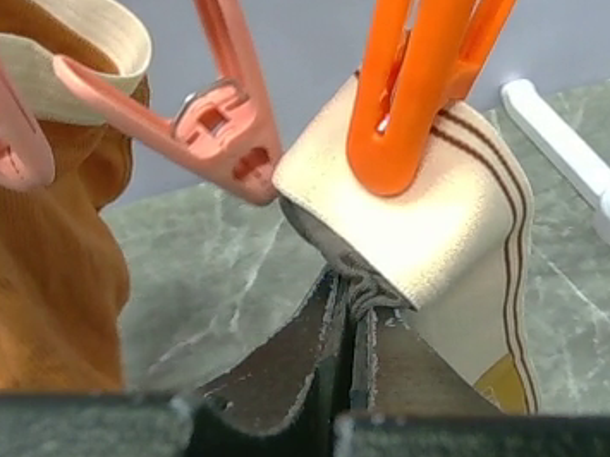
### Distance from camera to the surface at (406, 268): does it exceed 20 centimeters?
Nope.

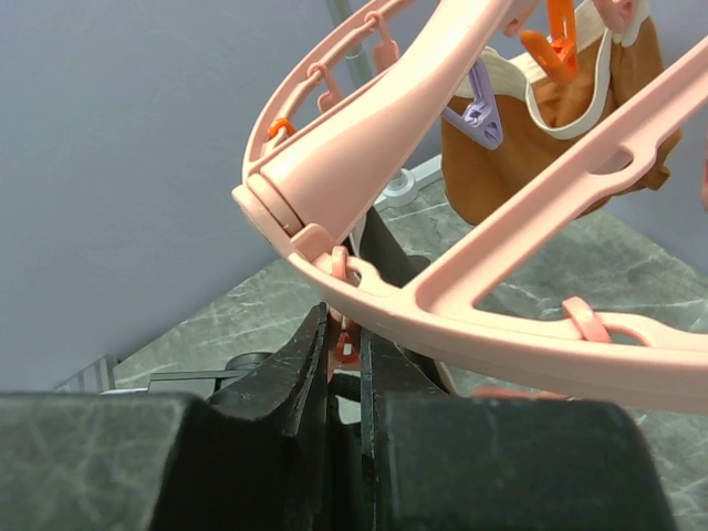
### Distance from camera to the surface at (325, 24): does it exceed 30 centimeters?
Yep.

